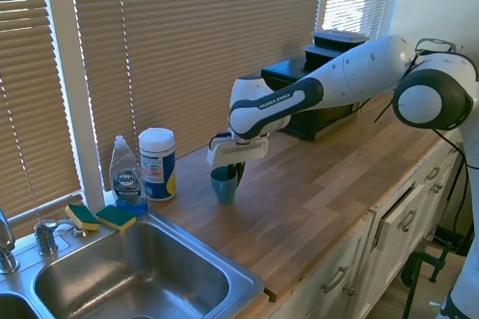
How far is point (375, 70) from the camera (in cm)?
74.8
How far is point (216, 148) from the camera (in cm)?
108.8
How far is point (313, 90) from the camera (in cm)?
81.9
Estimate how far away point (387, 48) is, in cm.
72.9
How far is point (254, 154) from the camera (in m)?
1.169
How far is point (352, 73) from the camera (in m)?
0.778
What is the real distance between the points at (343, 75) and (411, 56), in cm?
12.1
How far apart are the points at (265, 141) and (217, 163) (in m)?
0.167
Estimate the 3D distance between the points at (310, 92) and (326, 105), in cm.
5.0
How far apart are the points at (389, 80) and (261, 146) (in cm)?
46.0
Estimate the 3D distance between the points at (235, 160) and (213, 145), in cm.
9.3
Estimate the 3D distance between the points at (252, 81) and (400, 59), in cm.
37.4
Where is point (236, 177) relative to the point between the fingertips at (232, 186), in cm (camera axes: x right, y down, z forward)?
0.9, -2.7, -2.1
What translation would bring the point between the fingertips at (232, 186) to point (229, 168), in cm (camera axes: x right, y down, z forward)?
-1.4, -5.6, -4.5
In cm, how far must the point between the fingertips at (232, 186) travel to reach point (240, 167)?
7.4
